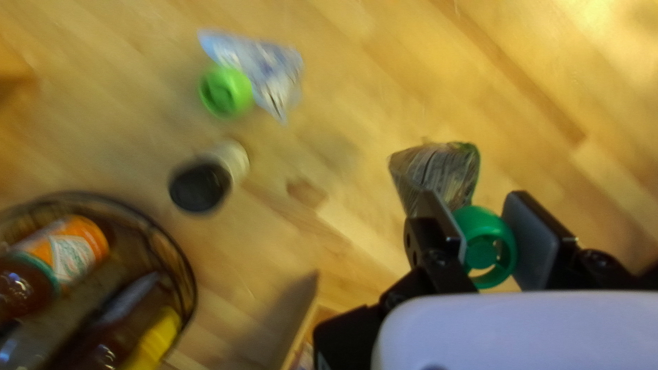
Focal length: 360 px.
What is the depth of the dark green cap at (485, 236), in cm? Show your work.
True size ≈ 3.4 cm
Edge pixels: (478, 206), (497, 285)
Size in the image = √((497 − 478)² + (285 − 206)²) = 81 px
Depth = focal length × true size ÷ size in the image = 360 × 3.4 ÷ 81 = 15.1 cm
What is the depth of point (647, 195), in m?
0.388
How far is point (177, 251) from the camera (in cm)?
41.3
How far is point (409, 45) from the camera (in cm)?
34.2
